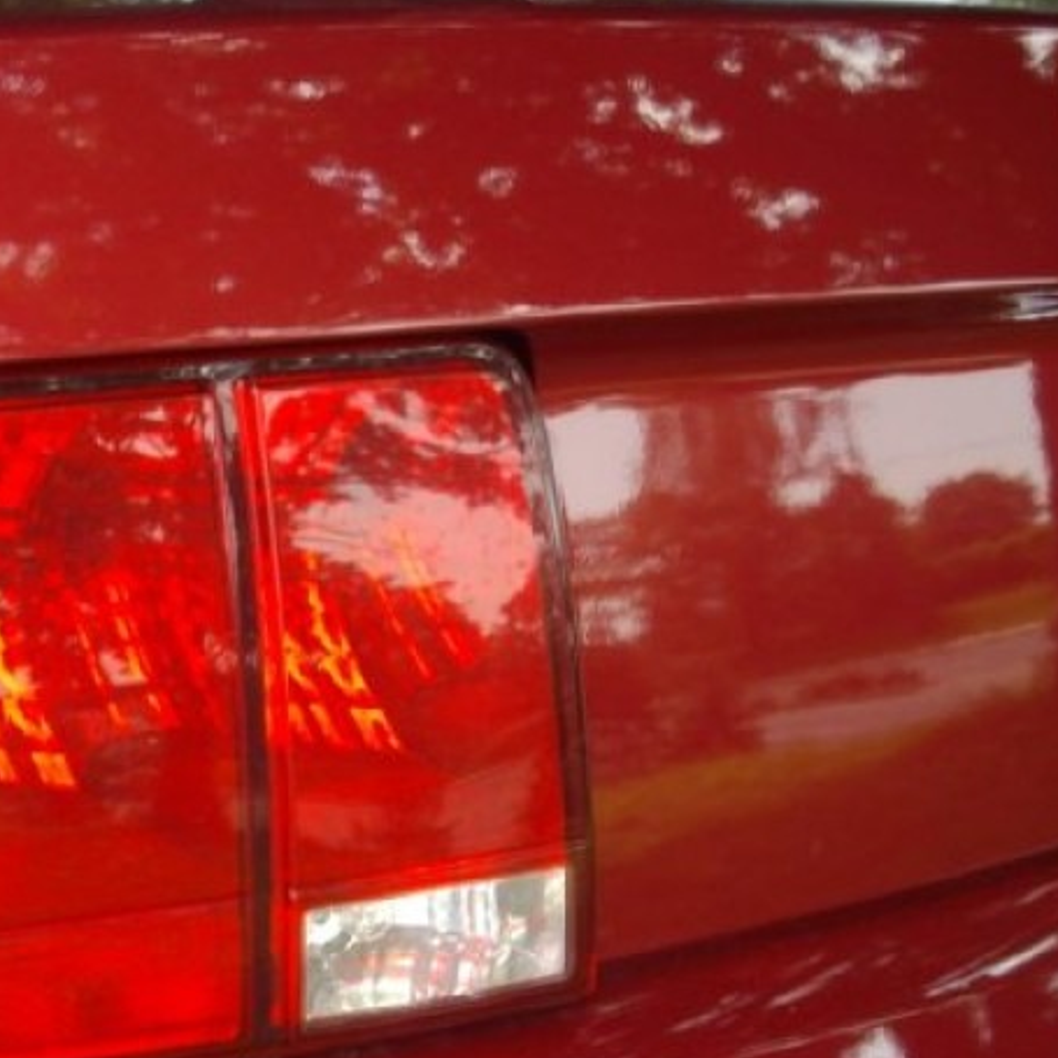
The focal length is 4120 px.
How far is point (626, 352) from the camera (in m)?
1.343
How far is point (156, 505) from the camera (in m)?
1.266
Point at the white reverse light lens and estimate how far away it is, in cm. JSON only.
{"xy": [435, 945], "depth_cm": 131.8}
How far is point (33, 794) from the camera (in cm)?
125.5
